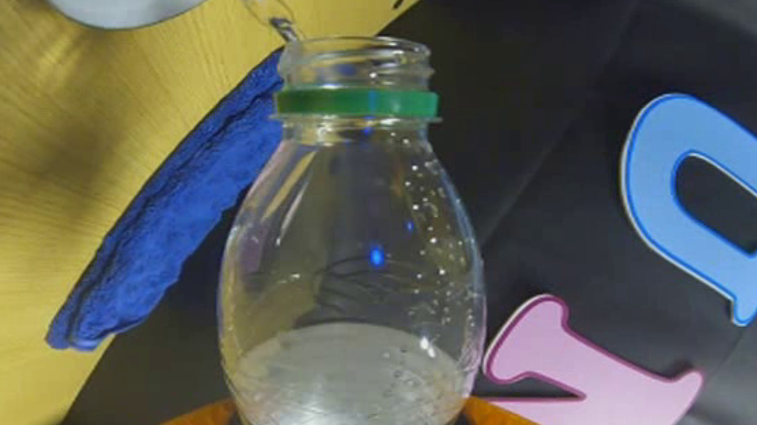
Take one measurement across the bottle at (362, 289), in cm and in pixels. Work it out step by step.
Real span: about 6.4 cm
Opposite edges: (220, 289), (483, 289)
Apparent span = 483 - 220 = 263 px
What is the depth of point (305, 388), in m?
0.093
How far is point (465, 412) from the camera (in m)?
0.125
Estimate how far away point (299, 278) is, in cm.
8.9
